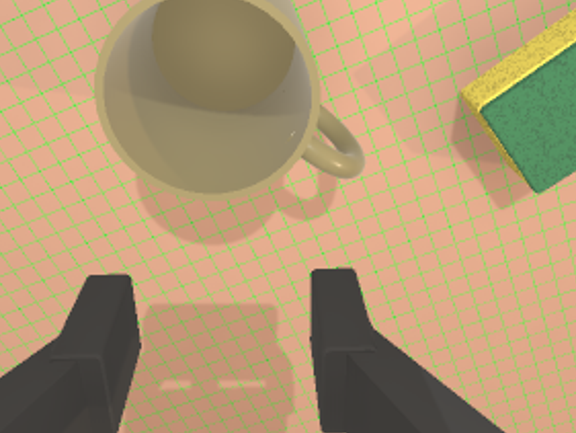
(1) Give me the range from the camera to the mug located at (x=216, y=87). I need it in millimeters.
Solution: 282 mm.
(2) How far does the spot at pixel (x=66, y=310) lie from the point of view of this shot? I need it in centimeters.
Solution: It's about 34.8 cm away.
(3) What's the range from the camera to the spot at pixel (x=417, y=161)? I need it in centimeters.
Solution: Looks like 31.1 cm.
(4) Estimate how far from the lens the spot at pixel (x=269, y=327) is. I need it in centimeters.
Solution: I'd estimate 36.1 cm.
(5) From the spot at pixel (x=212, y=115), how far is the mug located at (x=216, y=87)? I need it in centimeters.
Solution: About 1.6 cm apart.
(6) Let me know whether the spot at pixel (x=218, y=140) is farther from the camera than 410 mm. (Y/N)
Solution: N
